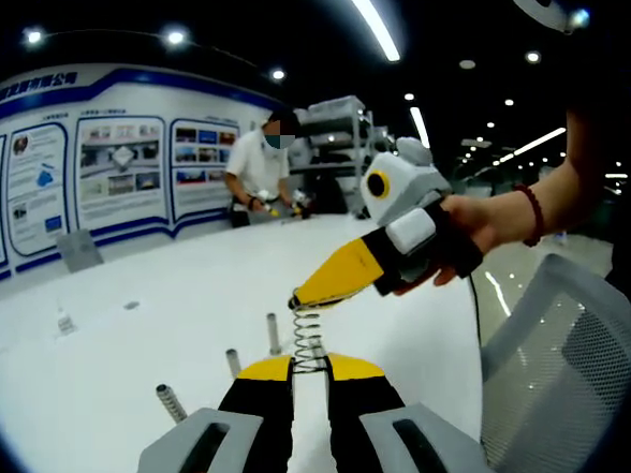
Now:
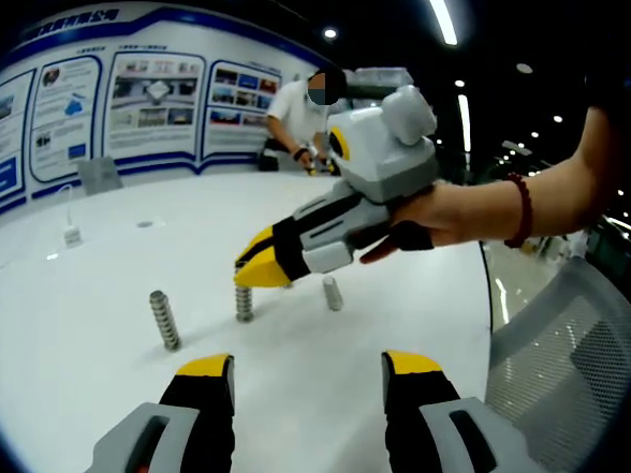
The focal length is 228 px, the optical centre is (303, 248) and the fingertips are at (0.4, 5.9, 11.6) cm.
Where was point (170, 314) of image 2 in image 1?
[177, 403]
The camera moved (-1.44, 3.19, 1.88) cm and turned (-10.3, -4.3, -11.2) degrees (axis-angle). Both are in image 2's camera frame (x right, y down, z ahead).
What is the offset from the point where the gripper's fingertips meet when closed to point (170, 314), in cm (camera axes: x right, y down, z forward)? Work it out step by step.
Match in image 1: (177, 403)
Lens distortion: too large to triangulate
Depth ≈ 15.5 cm
Right of the camera ≈ -10.7 cm
Down from the camera ≈ 5.3 cm
Offset = (right, down, depth) - fingertips = (-10.7, 5.3, 15.5) - (0.4, 5.9, 11.6) = (-11.1, -0.6, 3.9) cm
Is that point where the fingertips would close? no
